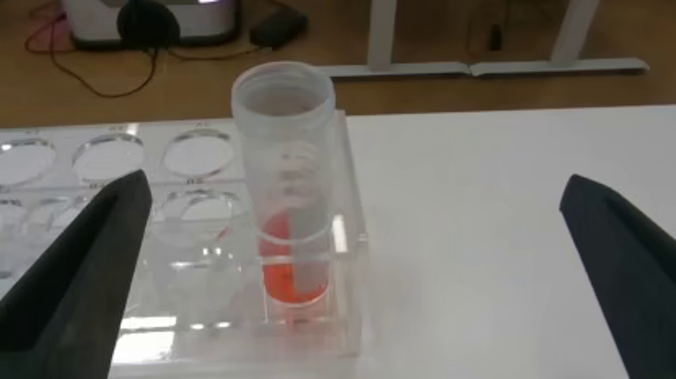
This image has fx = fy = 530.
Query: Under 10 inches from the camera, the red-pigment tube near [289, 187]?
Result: yes
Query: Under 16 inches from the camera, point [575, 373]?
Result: yes
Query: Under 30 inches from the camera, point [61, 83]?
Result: no
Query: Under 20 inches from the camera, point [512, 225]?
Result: yes
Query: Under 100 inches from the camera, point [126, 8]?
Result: yes
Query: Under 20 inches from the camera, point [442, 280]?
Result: yes
